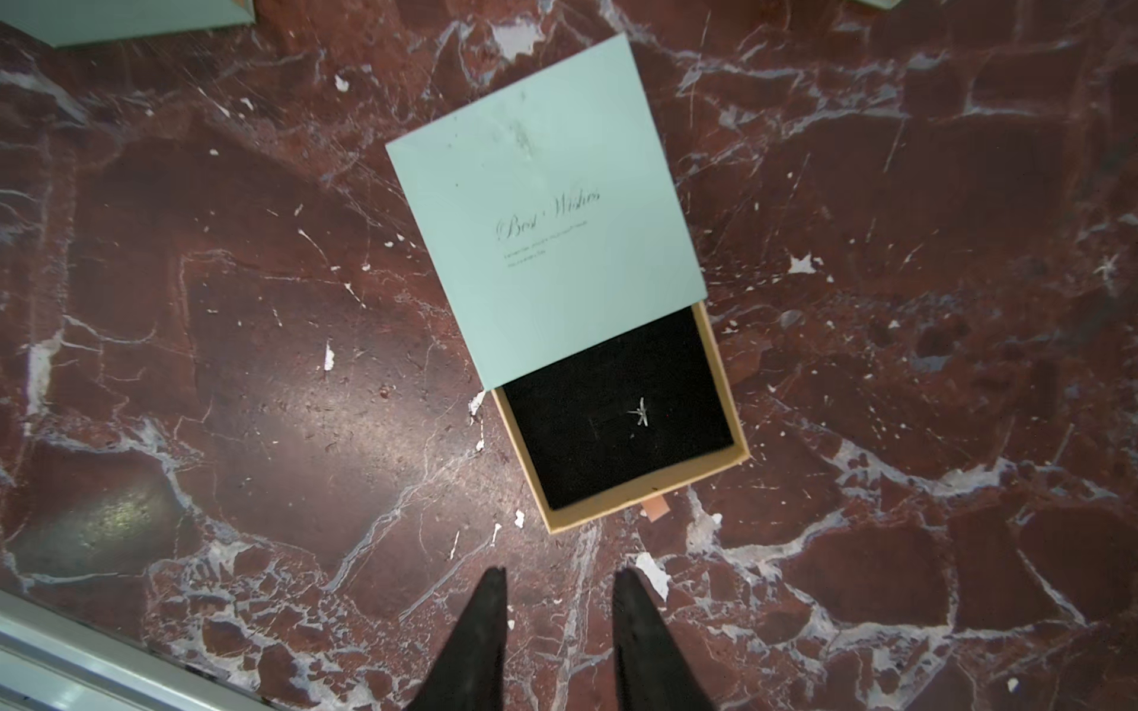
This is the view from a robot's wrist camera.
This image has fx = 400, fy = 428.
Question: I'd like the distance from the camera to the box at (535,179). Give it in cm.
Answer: 14.5 centimeters

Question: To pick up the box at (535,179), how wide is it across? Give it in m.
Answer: 0.091 meters

